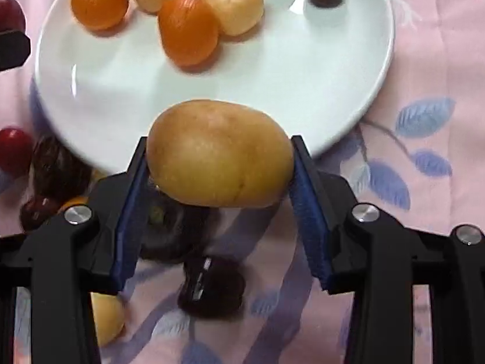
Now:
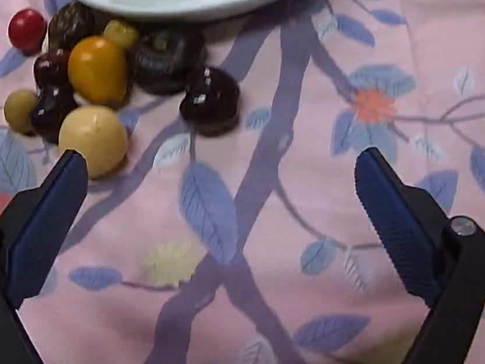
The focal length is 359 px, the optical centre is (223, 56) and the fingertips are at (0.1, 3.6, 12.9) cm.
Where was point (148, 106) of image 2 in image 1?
[145, 273]
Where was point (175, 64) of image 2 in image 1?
[173, 243]
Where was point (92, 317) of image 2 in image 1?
out of view
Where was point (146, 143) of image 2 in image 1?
[143, 315]
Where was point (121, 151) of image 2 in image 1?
[119, 325]
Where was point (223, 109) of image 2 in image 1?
[223, 305]
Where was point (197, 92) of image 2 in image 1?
[196, 286]
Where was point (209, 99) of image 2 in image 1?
[208, 294]
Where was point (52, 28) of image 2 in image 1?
[36, 156]
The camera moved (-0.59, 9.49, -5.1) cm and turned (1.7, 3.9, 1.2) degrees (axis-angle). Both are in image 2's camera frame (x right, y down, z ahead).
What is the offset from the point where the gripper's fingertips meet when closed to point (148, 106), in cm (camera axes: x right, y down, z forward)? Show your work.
In image 1: (145, 273)
Lens distortion: too large to triangulate
Depth ≈ 21.2 cm
Right of the camera ≈ -4.6 cm
Down from the camera ≈ 3.0 cm
From the fingertips = (right, down, depth) - fingertips = (-4.6, 3.0, 21.2) - (0.1, 3.6, 12.9) = (-4.7, -0.6, 8.3) cm
Would the fingertips close on that exact spot? no
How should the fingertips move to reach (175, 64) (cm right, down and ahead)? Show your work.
In image 1: (173, 243)
Lens distortion: too large to triangulate
Depth ≈ 20.6 cm
Right of the camera = (x - centre x) · depth / focal length = (175 - 223) · 20.6 / 359 = -2.8 cm
Down from the camera = (y - centre y) · depth / focal length = (64 - 56) · 20.6 / 359 = 0.5 cm
From the fingertips = (right, down, depth) - fingertips = (-2.8, 0.5, 20.6) - (0.1, 3.6, 12.9) = (-2.9, -3.1, 7.7) cm
Would the fingertips close on that exact spot? no
